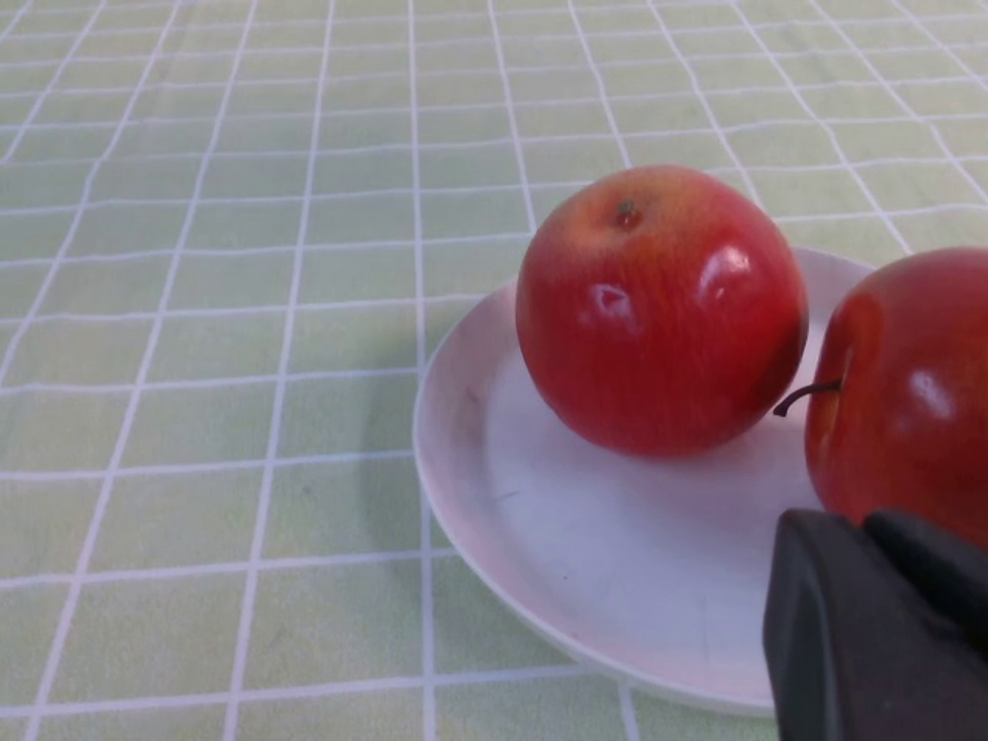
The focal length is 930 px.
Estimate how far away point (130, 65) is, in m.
0.519
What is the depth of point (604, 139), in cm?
43.9
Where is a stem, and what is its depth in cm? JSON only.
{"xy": [797, 394], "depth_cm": 25.0}
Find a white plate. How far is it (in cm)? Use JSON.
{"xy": [636, 562], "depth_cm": 25.4}
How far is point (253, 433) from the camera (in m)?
0.301
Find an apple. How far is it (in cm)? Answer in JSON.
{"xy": [664, 315], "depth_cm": 22.7}
